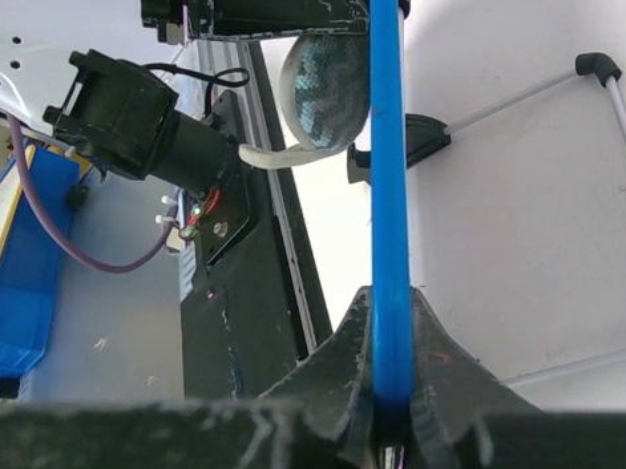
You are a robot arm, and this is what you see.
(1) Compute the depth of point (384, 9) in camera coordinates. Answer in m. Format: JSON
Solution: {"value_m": 0.121}
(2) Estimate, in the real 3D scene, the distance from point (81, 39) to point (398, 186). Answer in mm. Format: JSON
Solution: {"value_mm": 764}
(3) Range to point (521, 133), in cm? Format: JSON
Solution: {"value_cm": 29.2}
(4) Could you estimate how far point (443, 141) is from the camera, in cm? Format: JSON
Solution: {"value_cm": 32.9}
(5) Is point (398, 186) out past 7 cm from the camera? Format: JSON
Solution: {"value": true}
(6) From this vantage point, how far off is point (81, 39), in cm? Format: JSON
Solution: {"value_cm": 76.7}
